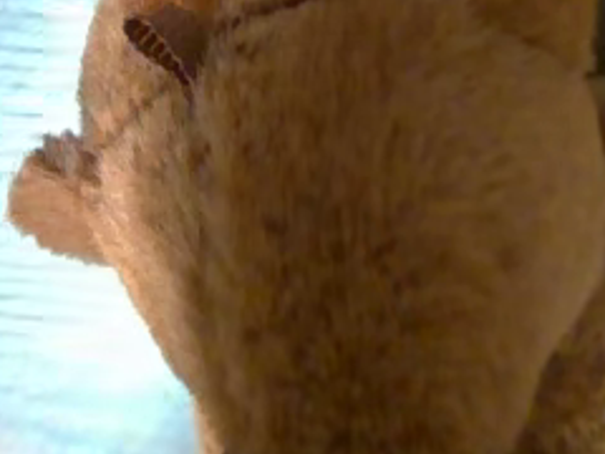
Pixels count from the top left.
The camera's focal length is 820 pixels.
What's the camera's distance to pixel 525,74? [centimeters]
8.2

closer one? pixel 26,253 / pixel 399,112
pixel 399,112

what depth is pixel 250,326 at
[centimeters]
7.6

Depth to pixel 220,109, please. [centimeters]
7.9

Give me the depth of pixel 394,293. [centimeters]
7.4

